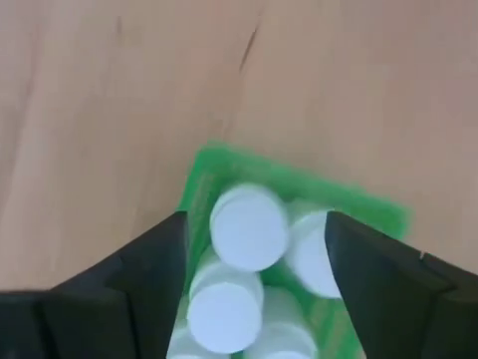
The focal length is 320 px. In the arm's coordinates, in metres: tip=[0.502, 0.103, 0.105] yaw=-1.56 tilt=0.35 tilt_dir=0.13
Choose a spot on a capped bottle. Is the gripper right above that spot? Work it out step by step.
Capped bottle: pixel (248, 228)
Spot straight below the gripper: (249, 216)
Gap right in the image ≈ 0.000 m
Gap up in the image ≈ -0.006 m
Image right, in the arm's axes = (cos(yaw), sin(yaw)) = (cos(-1.56), sin(-1.56)) = (0.011, -1.000)
Image up, in the arm's axes = (-sin(yaw), cos(yaw)) = (1.000, 0.011)
Move = gap right × image right + gap up × image up = 0.000 × (0.011, -1.000) + (-0.006) × (1.000, 0.011) = (-0.006, 0.000) m
Goal = tip + move = (0.502, 0.103) + (-0.006, 0.000) = (0.496, 0.103) m
Distance to move = √((-0.006)² + 0.000²) = 0.006 m
Lined up (within 0.02 m)? 0.006 < 0.02, so yes
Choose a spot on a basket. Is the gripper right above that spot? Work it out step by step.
Basket: pixel (303, 189)
Spot straight below the gripper: (249, 216)
Gap right in the image ≈ 0.039 m
Gap up in the image ≈ 0.011 m
Image right, in the arm's axes = (cos(yaw), sin(yaw)) = (cos(-1.56), sin(-1.56)) = (0.011, -1.000)
Image up, in the arm's axes = (-sin(yaw), cos(yaw)) = (1.000, 0.011)
Move = gap right × image right + gap up × image up = 0.039 × (0.011, -1.000) + 0.011 × (1.000, 0.011) = (0.011, -0.039) m
Goal = tip + move = (0.502, 0.103) + (0.011, -0.039) = (0.513, 0.064) m
Distance to move = √(0.011² + (-0.039)²) = 0.041 m
Lined up (within 0.02 m)? 0.041 ≥ 0.02, so no
